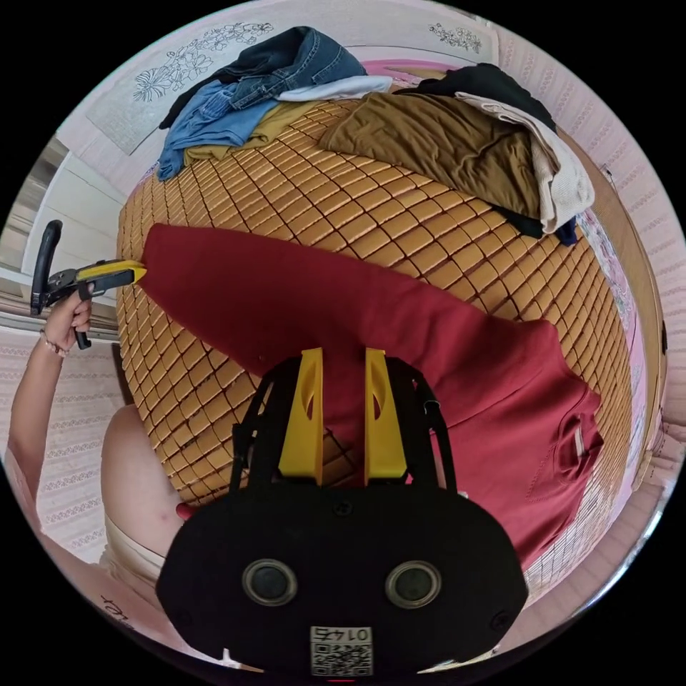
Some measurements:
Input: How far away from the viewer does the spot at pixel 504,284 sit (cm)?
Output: Its depth is about 16.8 cm.
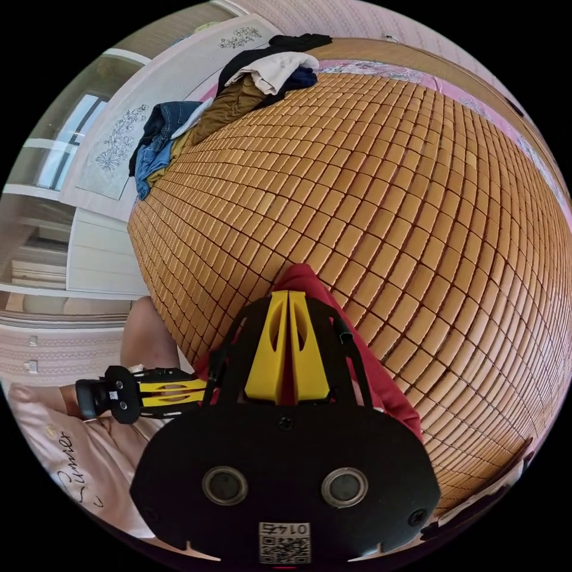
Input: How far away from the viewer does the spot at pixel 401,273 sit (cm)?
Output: Its depth is about 15.2 cm.
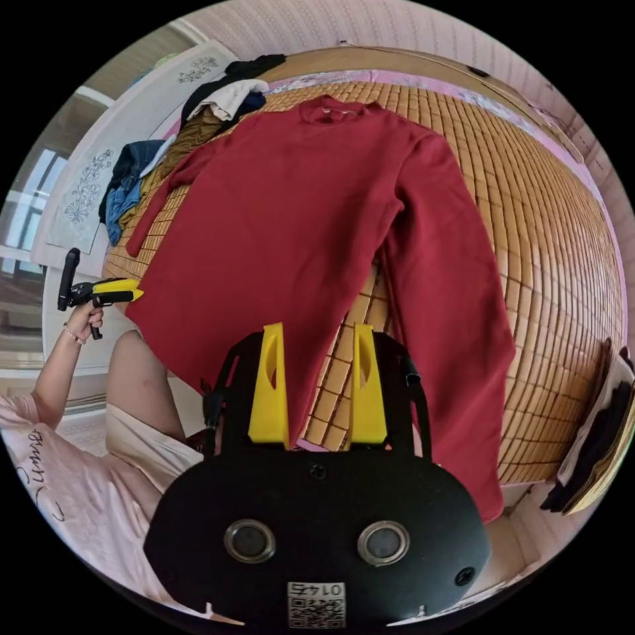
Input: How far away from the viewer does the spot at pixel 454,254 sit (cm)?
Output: Its depth is about 17.5 cm.
